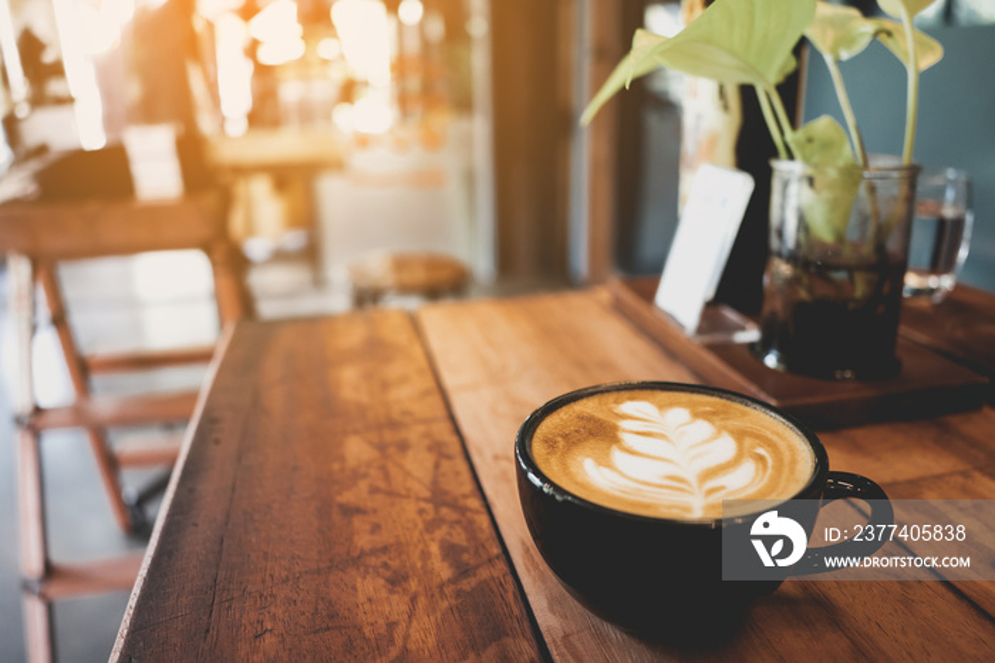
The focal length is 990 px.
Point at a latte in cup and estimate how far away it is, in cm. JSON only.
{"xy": [671, 451], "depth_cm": 38.3}
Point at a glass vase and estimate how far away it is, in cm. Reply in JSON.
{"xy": [836, 269], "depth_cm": 50.9}
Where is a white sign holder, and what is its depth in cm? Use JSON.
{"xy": [707, 256], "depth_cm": 58.3}
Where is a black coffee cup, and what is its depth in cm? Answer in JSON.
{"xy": [668, 549], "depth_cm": 33.2}
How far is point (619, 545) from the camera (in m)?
0.34
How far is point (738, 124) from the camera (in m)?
0.61
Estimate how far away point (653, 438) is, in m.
0.39
